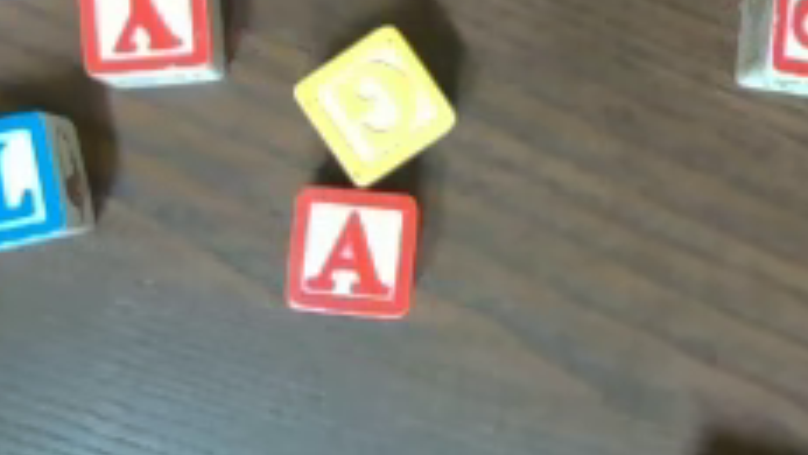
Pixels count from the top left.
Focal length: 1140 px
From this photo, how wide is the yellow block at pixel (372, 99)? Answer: In reality, the yellow block at pixel (372, 99) is 2.9 cm wide.
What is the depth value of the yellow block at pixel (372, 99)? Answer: Relative to the camera, the yellow block at pixel (372, 99) sits at a depth of 28.2 cm.
